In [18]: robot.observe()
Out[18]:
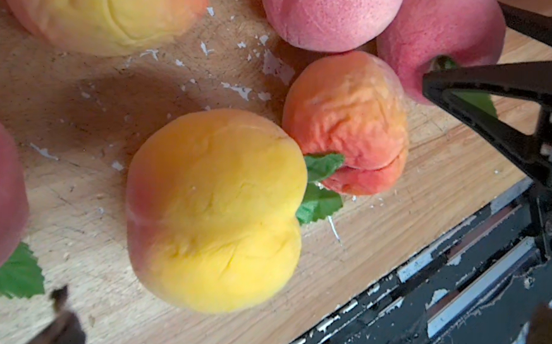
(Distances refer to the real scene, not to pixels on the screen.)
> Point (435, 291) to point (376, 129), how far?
0.183m
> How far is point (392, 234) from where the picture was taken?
0.297m
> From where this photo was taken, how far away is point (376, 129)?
0.196m
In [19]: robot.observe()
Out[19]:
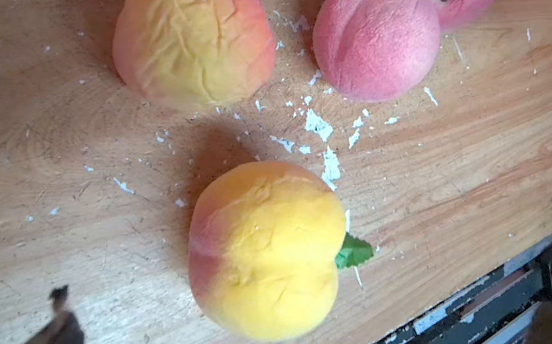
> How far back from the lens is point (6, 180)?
0.200m
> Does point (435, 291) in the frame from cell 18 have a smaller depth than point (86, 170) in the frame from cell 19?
no
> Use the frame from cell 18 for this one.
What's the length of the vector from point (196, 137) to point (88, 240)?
0.080m
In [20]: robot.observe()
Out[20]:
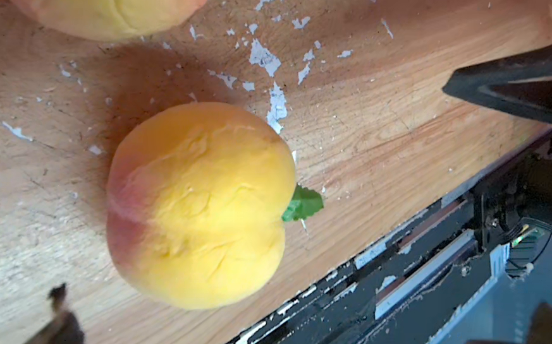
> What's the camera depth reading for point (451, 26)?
0.336m
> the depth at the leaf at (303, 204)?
0.203m
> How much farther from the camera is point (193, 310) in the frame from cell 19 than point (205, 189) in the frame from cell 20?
0.095m
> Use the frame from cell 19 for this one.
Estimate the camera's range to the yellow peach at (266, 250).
0.189m
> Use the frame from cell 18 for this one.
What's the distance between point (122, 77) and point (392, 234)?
0.197m
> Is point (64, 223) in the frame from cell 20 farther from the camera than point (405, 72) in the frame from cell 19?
no
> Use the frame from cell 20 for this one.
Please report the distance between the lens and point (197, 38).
0.209m
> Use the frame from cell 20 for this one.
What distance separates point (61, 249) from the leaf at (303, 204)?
0.108m
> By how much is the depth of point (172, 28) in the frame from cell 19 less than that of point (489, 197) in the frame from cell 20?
0.248m
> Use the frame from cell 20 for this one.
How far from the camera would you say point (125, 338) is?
0.225m
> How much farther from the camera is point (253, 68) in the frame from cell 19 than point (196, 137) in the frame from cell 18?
0.027m
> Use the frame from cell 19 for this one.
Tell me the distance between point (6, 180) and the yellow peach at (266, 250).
0.121m
